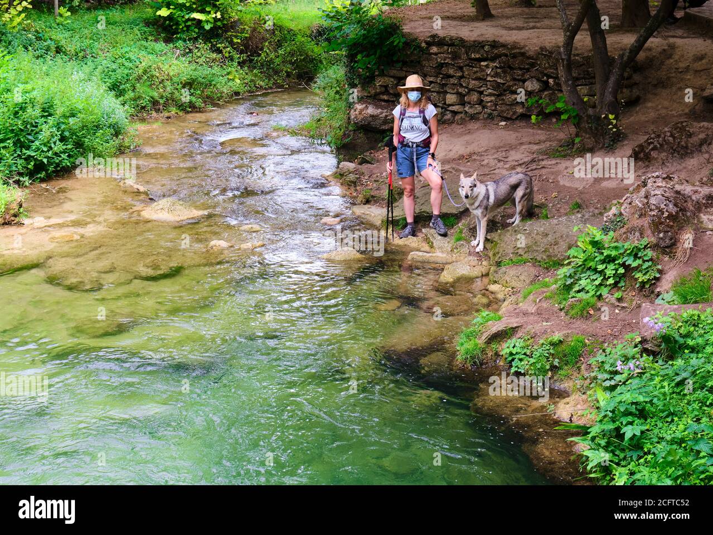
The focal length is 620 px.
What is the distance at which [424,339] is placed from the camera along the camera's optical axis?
6507 mm

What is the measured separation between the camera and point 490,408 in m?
5.40

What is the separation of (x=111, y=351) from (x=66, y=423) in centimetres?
121

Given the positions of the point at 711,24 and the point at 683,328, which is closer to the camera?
the point at 683,328

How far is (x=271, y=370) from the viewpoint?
233 inches

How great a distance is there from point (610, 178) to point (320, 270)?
4.38 m

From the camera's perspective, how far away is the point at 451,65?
41.0ft

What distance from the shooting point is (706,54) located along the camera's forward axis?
1029 cm

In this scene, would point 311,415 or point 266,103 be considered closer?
point 311,415

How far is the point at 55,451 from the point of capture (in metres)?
4.74

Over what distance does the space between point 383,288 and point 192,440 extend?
3.52m

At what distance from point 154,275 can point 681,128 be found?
24.1 feet

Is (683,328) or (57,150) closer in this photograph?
(683,328)

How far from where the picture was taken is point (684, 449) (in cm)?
404

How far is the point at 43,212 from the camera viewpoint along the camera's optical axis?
399 inches

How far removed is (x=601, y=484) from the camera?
4.28 metres

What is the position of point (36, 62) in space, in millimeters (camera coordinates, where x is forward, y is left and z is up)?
(15607, 8149, 5198)

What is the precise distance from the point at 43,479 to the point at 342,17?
11.3m

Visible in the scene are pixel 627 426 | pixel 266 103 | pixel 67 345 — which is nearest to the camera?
pixel 627 426

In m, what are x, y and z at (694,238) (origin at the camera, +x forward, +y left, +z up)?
(6.01, -3.29, 0.28)

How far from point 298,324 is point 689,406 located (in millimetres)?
3906

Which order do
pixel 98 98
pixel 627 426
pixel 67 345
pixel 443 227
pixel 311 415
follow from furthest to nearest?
1. pixel 98 98
2. pixel 443 227
3. pixel 67 345
4. pixel 311 415
5. pixel 627 426

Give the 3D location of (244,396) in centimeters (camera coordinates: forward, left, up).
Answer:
(549, 100, -115)
